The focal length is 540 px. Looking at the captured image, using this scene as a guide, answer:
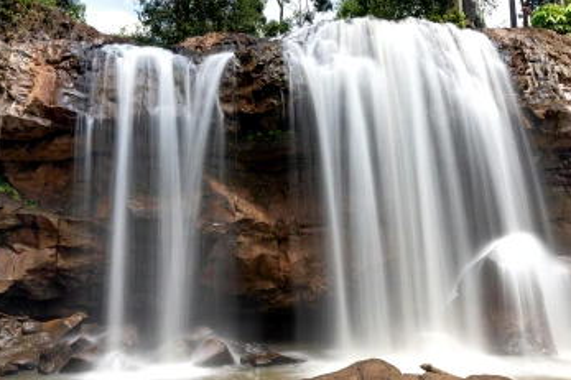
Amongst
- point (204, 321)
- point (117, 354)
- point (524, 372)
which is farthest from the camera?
point (204, 321)

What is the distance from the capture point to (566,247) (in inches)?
456

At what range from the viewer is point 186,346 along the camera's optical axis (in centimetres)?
949

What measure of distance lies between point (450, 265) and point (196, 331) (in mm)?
5020

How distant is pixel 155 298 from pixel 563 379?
6.90m

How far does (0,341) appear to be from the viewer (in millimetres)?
8750

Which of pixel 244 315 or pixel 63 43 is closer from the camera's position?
pixel 63 43

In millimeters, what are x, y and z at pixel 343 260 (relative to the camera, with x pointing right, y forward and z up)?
(1136, 10572, -1361)

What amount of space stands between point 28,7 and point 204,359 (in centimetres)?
741

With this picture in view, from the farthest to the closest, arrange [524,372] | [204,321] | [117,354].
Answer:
[204,321] > [117,354] > [524,372]

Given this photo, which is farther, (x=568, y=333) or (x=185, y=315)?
(x=185, y=315)

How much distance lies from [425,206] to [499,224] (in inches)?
63.2

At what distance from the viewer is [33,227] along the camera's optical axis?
9.96 metres

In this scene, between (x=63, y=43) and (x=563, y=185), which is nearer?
(x=63, y=43)

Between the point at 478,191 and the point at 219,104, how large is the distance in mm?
5377

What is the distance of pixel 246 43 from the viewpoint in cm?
974

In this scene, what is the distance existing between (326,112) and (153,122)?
3190 millimetres

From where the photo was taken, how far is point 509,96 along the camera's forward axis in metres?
10.4

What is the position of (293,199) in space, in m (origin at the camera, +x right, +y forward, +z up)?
(0.17, 10.62, -0.17)

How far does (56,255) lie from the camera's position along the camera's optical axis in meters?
9.99

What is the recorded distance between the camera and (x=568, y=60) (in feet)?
33.7

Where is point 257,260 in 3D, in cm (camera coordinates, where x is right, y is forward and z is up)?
(-53, 1040, -134)

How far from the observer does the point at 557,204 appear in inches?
449
